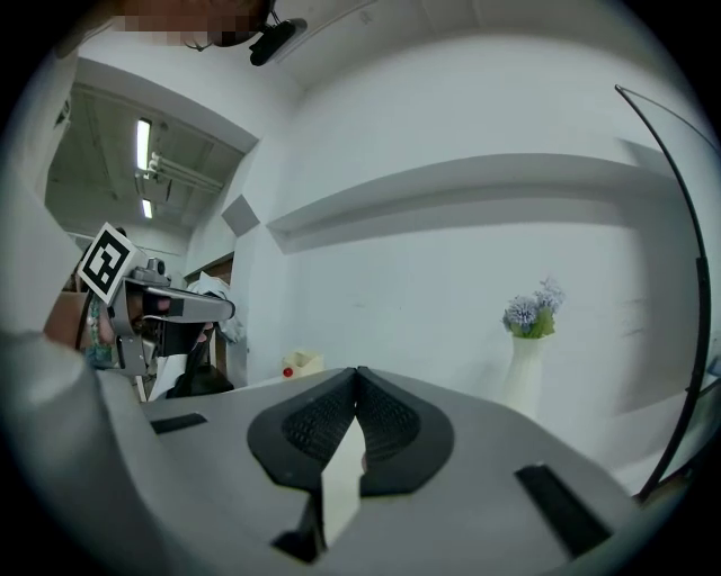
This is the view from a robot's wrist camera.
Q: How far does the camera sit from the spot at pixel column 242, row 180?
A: The camera is 32.9in from the spot at pixel column 242, row 180.
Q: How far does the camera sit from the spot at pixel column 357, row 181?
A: The camera is 22.8in from the spot at pixel column 357, row 181.
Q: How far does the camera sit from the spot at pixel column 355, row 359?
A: The camera is 26.4in from the spot at pixel column 355, row 359.
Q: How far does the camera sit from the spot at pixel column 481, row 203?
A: The camera is 19.4in from the spot at pixel column 481, row 203.
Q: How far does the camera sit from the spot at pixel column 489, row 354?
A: The camera is 16.9in from the spot at pixel column 489, row 354.
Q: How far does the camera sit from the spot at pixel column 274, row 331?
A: The camera is 37.3in from the spot at pixel column 274, row 331.
